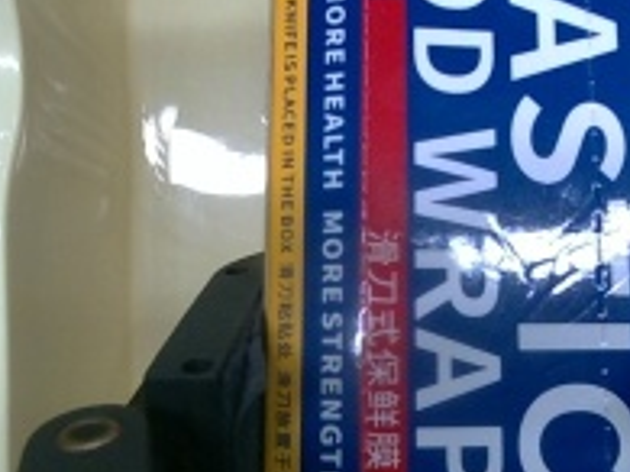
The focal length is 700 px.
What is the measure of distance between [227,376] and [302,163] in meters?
0.03

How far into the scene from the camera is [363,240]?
0.09 metres

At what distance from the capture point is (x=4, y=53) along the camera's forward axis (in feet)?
0.71

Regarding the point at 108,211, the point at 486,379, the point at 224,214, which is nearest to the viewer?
the point at 486,379

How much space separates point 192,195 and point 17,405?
0.17 metres

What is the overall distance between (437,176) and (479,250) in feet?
0.04

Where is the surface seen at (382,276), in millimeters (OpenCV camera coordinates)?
(8, 5, 84)

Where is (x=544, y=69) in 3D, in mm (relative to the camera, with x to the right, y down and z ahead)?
(30, -21, 88)

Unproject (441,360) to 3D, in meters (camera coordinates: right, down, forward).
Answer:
(0.015, 0.015, 0.081)

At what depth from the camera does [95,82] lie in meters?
0.30

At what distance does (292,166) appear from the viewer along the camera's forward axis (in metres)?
0.09

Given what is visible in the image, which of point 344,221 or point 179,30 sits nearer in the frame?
point 344,221

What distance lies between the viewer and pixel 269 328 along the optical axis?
0.09 meters

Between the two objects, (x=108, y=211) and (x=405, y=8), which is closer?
(x=405, y=8)

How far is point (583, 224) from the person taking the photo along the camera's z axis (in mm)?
85

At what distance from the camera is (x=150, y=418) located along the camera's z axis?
7.3cm

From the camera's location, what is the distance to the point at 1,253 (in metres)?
0.20

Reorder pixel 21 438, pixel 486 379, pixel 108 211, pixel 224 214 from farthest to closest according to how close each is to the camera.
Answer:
pixel 224 214, pixel 108 211, pixel 21 438, pixel 486 379

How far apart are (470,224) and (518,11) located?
2.9cm

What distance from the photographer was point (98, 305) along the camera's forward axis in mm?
297

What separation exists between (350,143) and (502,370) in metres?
0.03

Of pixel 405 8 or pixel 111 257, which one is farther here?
pixel 111 257

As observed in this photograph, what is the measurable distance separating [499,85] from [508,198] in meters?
0.01
